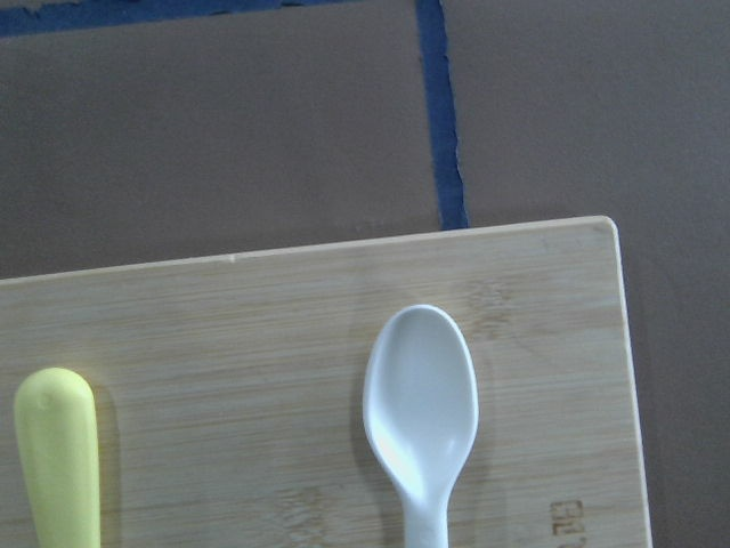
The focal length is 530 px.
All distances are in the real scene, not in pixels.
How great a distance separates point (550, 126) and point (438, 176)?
0.042 metres

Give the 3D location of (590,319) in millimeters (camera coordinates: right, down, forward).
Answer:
(69, 13, 163)

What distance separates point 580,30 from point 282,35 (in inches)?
3.99

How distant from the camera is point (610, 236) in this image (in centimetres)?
16.4

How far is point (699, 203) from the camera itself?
0.180 metres

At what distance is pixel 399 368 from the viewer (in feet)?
0.509

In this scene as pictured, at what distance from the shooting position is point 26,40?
17.7cm

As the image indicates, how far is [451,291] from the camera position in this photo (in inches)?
6.42

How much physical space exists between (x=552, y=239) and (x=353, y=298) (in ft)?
0.211

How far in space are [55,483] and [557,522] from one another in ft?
0.489

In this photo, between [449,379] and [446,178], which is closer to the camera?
[449,379]

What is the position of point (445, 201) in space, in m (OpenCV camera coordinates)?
(0.027, -0.025, 0.178)

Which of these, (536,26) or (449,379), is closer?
(449,379)

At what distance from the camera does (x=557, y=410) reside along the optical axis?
0.163 metres

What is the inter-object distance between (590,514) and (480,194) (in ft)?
0.348

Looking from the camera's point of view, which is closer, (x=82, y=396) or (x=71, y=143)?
(x=82, y=396)

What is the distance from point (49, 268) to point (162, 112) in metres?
0.064

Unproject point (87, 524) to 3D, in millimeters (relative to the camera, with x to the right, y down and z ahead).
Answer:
(-81, 72, 154)

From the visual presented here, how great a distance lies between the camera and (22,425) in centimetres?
15.2

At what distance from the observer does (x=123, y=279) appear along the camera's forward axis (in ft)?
0.531

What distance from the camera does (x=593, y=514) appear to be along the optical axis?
162 millimetres
